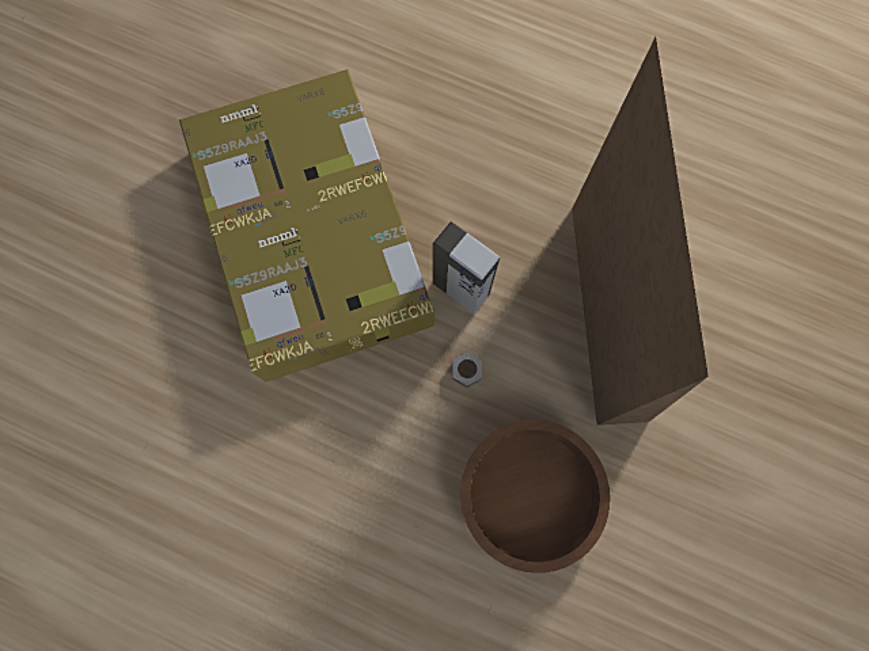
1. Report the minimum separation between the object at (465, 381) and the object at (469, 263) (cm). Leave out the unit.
1.9
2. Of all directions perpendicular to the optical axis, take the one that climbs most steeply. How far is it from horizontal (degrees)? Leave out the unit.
14
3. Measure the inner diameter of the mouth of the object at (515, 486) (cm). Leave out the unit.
5.2
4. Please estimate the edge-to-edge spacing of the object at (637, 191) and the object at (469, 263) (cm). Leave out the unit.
4.2
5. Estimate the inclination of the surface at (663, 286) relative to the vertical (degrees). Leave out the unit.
0
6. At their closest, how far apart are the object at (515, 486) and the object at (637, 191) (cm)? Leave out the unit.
1.1
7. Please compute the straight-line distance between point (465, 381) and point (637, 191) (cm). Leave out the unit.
11.3
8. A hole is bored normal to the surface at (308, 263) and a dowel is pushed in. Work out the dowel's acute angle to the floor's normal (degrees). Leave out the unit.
0
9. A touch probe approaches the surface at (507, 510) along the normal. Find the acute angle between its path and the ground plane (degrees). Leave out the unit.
90
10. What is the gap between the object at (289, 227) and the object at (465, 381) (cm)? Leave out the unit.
1.8
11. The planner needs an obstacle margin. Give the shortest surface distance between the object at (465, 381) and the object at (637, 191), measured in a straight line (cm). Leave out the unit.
4.8
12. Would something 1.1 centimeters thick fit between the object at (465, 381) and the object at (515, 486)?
yes
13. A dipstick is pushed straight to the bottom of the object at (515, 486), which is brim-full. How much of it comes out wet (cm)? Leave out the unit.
1.1
